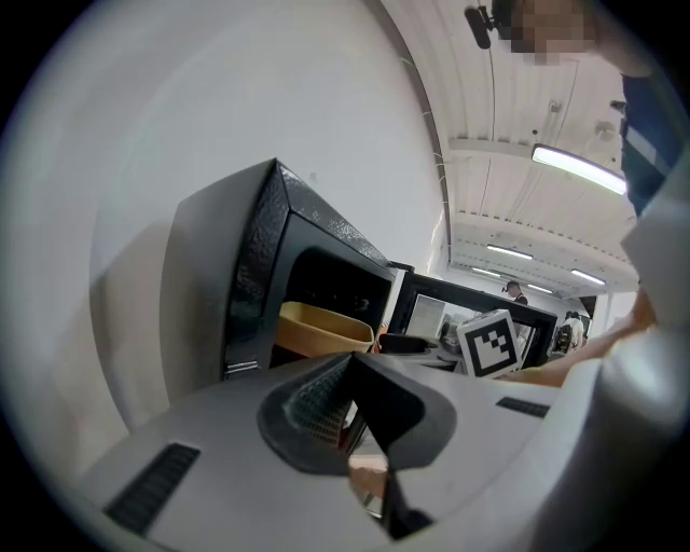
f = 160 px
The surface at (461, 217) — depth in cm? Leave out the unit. 304.8
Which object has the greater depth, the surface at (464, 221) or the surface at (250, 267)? surface at (464, 221)
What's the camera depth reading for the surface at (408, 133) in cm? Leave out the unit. 99.2
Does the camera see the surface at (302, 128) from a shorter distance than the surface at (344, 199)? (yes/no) yes
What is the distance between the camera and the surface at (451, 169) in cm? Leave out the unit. 175.7
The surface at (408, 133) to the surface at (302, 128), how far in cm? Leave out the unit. 104.6
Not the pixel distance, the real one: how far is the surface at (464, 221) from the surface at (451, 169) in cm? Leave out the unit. 180.0
